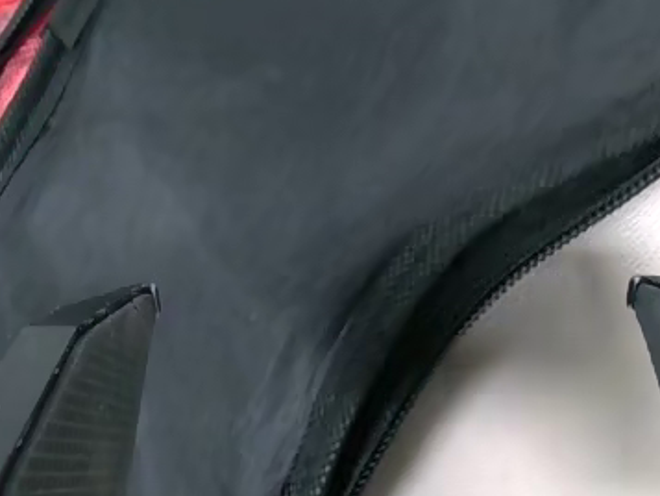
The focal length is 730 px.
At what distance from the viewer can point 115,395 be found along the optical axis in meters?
0.09

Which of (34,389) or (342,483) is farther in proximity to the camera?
(342,483)

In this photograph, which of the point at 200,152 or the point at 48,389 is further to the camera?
the point at 200,152

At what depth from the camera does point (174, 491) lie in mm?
146

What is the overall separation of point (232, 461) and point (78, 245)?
0.185 feet

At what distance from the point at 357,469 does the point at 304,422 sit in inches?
0.51

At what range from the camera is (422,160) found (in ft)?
0.45

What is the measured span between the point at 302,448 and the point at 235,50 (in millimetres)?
85

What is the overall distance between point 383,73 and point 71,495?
100mm

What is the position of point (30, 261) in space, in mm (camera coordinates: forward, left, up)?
(160, 66, -3)

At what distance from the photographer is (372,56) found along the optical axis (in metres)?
0.15

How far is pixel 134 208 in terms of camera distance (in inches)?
6.08

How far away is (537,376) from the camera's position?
0.13m

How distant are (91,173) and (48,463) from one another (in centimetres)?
10.3

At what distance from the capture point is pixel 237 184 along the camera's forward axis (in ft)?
0.50

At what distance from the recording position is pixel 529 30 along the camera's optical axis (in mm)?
134

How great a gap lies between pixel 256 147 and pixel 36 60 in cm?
6.3

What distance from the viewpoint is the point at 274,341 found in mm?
143

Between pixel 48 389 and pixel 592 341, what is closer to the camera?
pixel 48 389

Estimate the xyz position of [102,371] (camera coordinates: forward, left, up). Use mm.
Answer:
(81, 25, -14)

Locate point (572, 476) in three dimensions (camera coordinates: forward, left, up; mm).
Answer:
(124, -41, -39)
